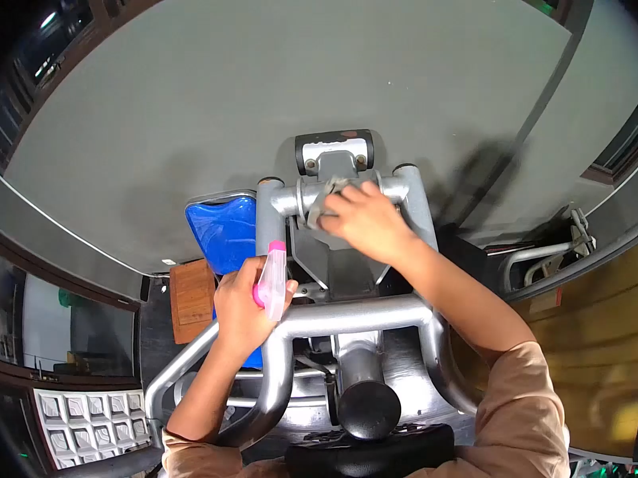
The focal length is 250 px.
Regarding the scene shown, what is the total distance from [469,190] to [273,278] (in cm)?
87.2

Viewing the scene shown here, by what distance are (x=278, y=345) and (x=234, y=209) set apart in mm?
565

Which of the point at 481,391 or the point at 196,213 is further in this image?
the point at 196,213

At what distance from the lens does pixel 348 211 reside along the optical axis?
0.33m

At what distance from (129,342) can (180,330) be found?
0.74 metres

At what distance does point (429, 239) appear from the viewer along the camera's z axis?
361mm

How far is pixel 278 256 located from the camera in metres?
0.27

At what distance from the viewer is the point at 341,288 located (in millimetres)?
805

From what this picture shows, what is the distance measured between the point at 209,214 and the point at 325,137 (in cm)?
50.1

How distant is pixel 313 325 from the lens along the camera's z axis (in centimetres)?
33.8

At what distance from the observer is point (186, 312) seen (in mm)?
1155

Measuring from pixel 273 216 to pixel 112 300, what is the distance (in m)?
1.77

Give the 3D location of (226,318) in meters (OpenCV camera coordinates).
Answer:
(-0.116, 0.096, 0.276)

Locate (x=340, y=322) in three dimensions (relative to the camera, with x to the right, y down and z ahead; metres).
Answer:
(0.030, 0.120, 0.336)

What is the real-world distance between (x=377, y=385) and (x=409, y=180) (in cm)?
31.9

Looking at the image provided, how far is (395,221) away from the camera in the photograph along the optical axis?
0.32m

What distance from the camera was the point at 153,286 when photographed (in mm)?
1566

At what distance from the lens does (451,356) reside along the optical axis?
29.8cm

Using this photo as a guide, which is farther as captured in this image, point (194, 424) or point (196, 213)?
point (196, 213)

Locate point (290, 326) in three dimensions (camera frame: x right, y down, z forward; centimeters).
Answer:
(-4.2, 12.6, 33.8)
